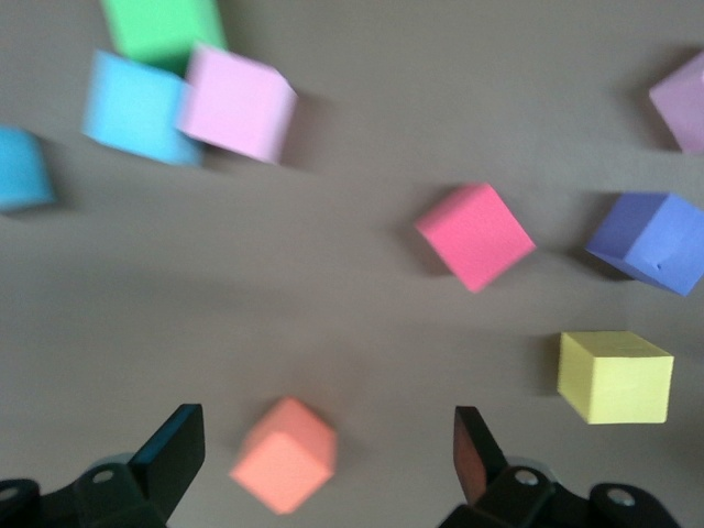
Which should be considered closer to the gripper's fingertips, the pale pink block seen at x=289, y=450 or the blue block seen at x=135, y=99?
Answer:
pale pink block
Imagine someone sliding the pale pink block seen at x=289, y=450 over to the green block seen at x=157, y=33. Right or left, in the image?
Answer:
left
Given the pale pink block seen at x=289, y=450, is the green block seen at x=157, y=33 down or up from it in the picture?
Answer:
up
